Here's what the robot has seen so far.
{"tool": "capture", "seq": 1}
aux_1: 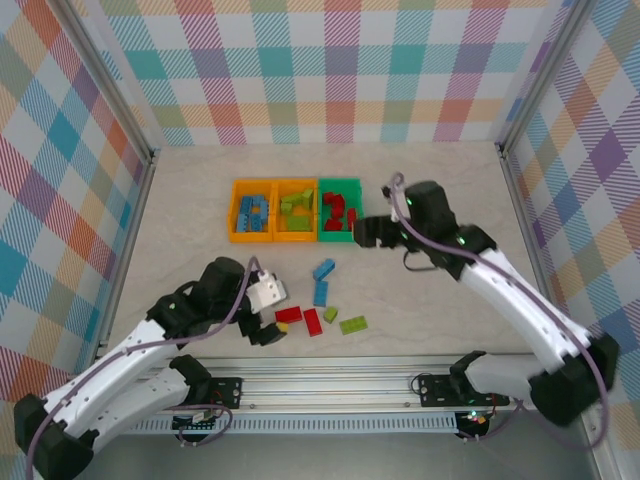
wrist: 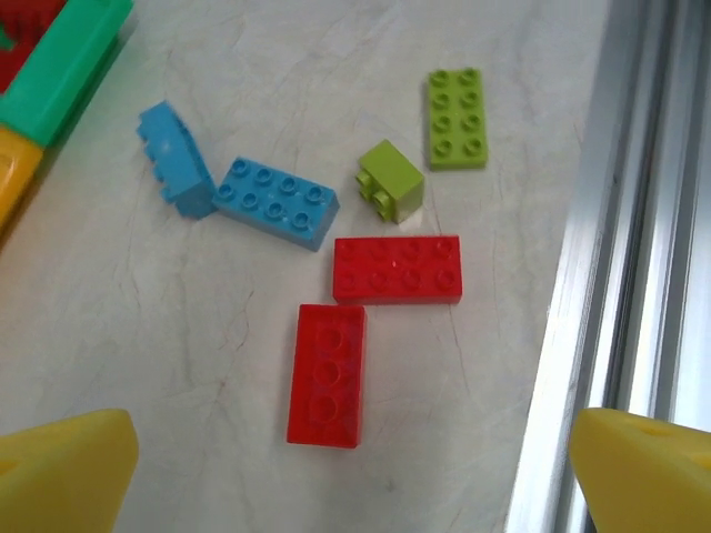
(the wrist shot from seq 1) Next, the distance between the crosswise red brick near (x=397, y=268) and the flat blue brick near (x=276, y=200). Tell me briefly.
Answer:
Roughly 7.6 cm in a straight line.
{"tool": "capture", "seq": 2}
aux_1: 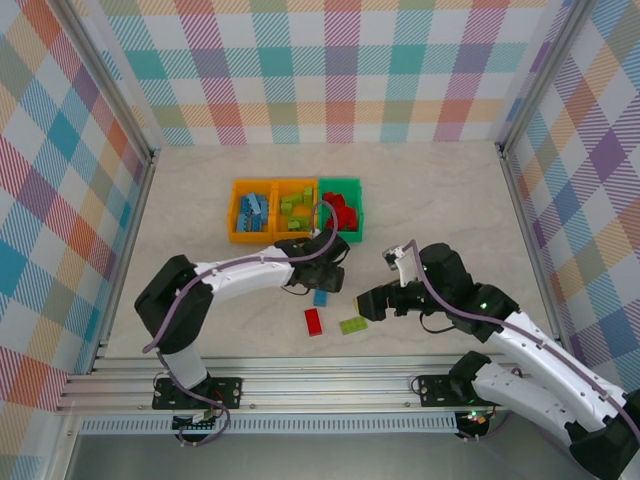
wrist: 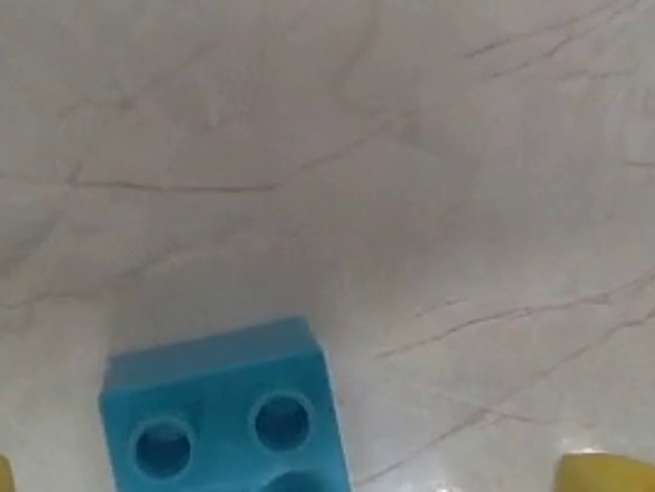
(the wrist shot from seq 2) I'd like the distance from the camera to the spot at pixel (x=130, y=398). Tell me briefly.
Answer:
The depth is 13.0 cm.
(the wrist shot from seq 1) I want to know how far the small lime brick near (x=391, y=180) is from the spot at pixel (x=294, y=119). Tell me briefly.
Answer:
Looks like 9.5 cm.
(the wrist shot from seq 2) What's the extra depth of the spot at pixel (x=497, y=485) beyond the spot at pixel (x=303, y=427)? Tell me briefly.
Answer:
It's 2.7 cm farther away.
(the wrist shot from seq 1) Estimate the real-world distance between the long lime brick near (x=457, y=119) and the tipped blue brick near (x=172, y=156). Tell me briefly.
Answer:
About 16.3 cm apart.
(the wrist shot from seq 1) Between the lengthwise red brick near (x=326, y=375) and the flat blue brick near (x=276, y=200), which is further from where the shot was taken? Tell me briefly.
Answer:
Looks like the flat blue brick.
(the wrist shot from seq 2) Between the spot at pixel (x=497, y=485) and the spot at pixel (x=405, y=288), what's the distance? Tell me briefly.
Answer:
3.6 cm or so.
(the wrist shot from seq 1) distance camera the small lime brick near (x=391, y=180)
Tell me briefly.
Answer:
The small lime brick near (x=391, y=180) sits about 21.9 cm away.
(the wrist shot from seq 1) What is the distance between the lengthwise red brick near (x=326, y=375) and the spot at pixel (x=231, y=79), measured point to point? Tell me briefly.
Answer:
I'd say 21.0 cm.
